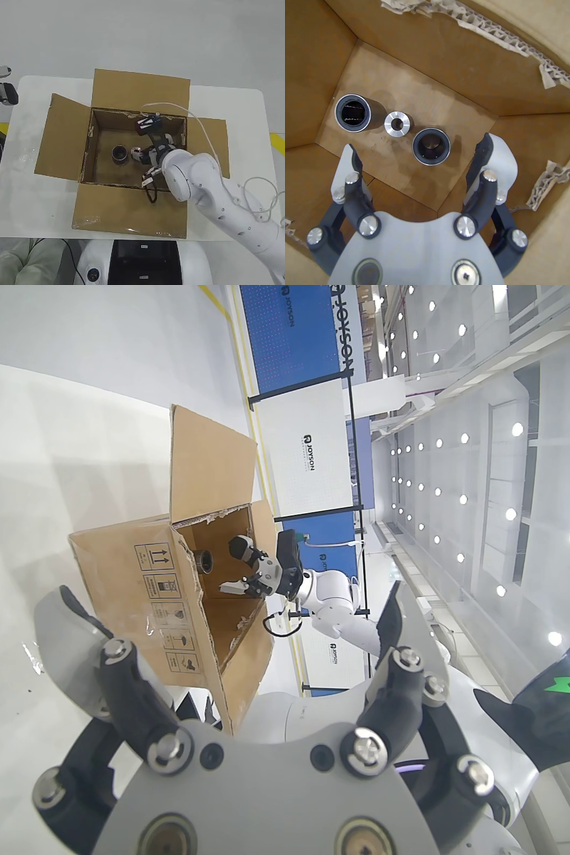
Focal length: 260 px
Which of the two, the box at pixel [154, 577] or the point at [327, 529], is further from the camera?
the point at [327, 529]
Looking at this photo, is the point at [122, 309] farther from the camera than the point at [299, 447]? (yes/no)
no
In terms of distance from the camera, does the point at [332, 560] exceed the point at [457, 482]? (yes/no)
no
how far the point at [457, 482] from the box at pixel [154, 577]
around 7.24 m
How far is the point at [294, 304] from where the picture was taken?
around 2.50 m
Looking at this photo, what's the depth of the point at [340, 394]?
around 2.73 m
